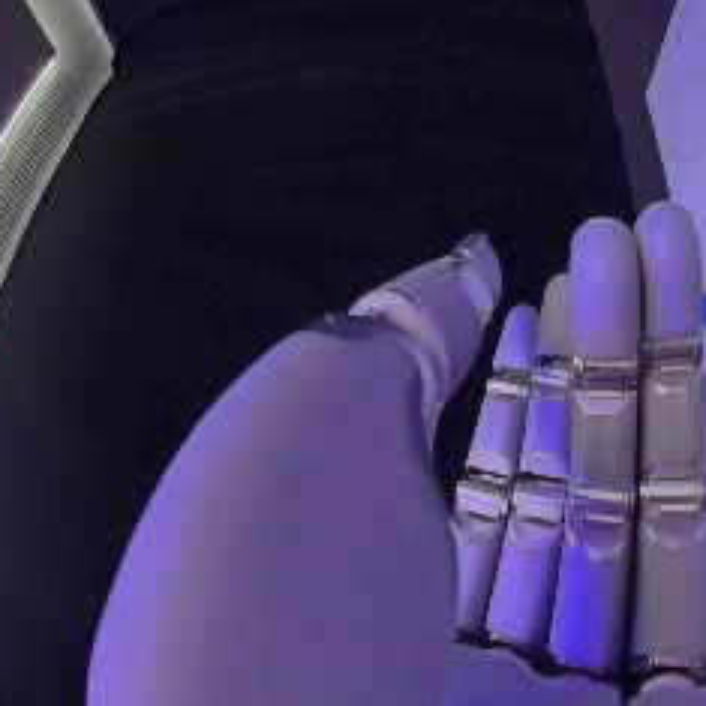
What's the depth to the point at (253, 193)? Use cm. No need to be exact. 90 centimeters
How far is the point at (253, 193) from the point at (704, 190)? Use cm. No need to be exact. 86 centimeters
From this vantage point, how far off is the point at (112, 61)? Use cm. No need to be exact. 136 centimeters
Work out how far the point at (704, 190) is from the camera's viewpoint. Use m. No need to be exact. 0.21 meters
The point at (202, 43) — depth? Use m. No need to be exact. 1.19 meters
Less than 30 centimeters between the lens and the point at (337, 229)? no
